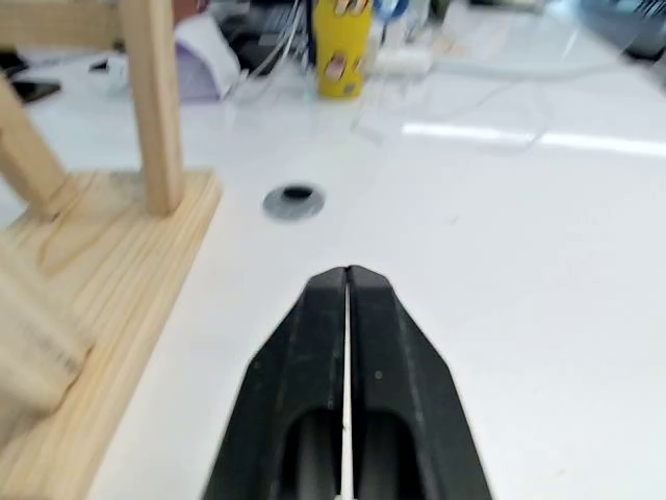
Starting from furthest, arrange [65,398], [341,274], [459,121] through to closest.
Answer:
[459,121] > [65,398] > [341,274]

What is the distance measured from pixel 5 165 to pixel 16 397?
17.3cm

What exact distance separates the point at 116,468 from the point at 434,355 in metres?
0.17

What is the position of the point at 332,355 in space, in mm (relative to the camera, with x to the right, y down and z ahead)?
(-1, 18, 63)

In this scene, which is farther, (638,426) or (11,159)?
(11,159)

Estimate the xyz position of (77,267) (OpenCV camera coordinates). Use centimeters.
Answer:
(-17.5, 0.1, 21.3)

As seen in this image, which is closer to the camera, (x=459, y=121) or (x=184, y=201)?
(x=184, y=201)

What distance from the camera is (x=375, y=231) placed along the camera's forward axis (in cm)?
28.0

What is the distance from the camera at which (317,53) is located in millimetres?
455

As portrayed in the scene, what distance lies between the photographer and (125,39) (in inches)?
7.18

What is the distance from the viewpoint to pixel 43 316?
142 millimetres

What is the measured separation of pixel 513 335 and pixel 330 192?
8.24 inches

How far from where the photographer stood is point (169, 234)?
236 mm

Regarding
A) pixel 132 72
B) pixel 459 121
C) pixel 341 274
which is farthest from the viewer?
pixel 459 121

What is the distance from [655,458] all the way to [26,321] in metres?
0.30

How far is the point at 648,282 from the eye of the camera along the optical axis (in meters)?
0.24

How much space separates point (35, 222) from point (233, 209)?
148mm

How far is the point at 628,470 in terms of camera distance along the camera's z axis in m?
0.15

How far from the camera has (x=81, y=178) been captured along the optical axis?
28.1 centimetres

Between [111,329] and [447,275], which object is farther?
[447,275]

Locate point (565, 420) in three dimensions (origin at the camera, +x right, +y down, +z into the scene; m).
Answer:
(0.123, 0.083, 0.170)

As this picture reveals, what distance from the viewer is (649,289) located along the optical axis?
237 millimetres

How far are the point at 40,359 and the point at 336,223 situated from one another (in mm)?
213
